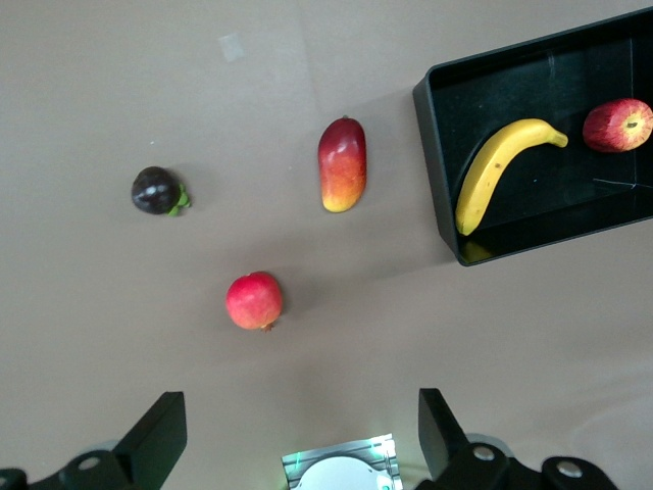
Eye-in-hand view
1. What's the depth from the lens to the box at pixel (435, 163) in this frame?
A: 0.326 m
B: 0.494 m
B: 0.494 m
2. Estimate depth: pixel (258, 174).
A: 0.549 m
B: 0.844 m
A: 0.549 m
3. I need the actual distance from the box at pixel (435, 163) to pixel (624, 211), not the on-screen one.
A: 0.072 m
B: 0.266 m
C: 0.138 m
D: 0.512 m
B: 0.266 m
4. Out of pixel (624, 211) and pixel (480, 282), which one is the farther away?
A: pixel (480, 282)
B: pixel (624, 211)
A: pixel (480, 282)
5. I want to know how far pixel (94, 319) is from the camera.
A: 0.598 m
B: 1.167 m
A: 0.598 m
